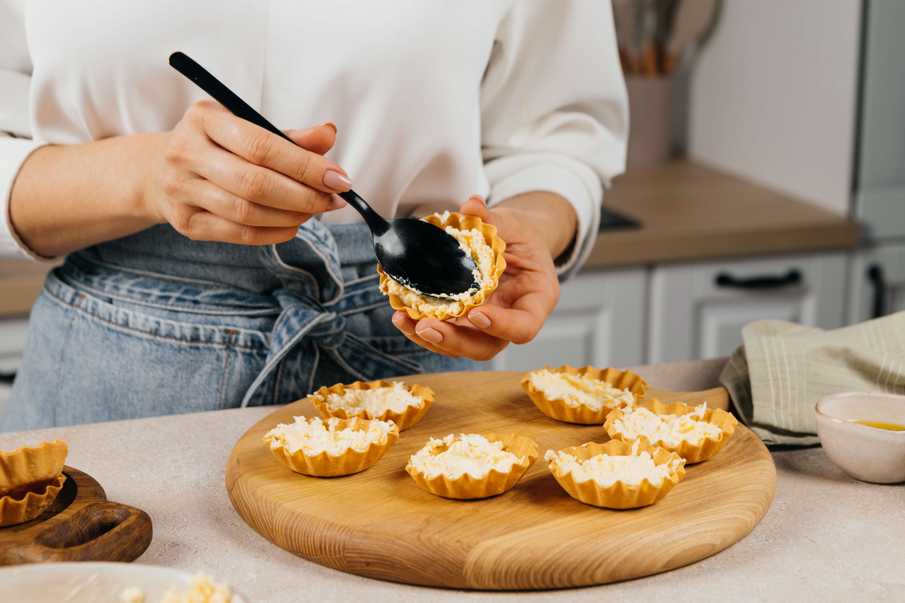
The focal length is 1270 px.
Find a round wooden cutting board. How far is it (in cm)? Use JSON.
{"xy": [507, 521], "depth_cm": 65.6}
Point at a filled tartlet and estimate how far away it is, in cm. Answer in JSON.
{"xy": [616, 473], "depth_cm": 66.8}
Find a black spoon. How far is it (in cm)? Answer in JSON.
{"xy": [392, 237], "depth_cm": 76.7}
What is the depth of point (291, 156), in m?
0.686
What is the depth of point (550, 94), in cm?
96.8
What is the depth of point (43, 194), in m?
0.820
